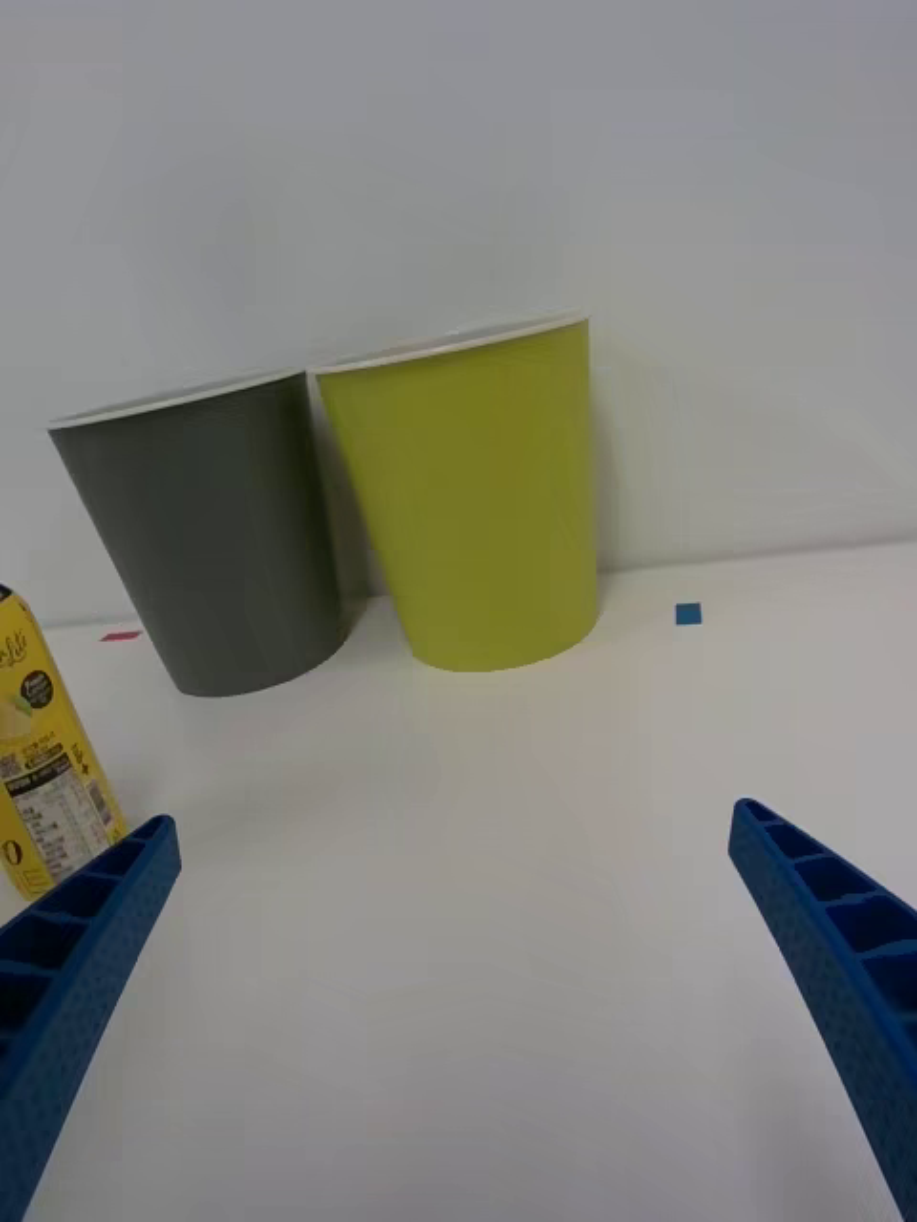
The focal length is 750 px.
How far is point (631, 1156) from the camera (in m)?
0.239
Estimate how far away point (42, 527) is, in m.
0.796
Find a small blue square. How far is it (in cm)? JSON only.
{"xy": [682, 613], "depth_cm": 59.0}
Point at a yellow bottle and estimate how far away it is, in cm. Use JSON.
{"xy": [56, 804], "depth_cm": 38.2}
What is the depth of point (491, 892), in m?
0.355
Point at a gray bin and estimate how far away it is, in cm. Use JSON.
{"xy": [220, 527], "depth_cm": 53.9}
